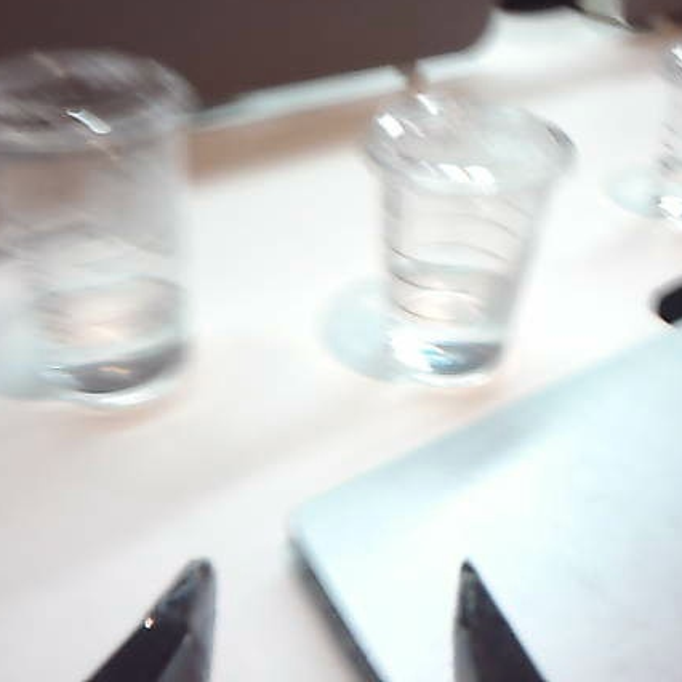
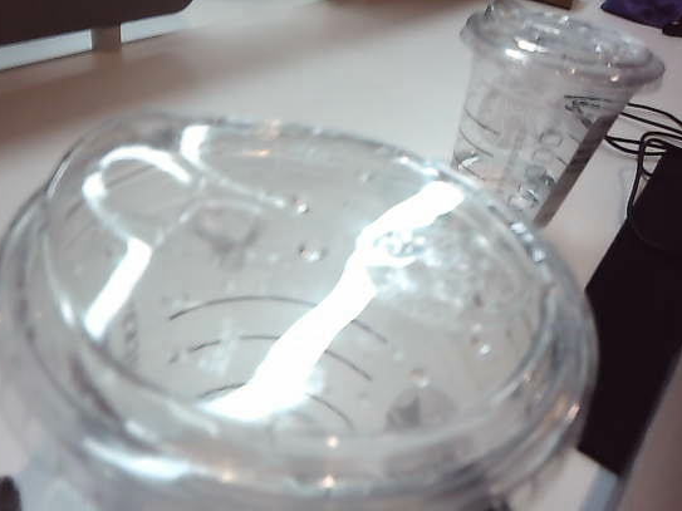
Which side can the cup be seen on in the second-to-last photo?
right
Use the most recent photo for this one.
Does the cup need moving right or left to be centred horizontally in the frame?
left
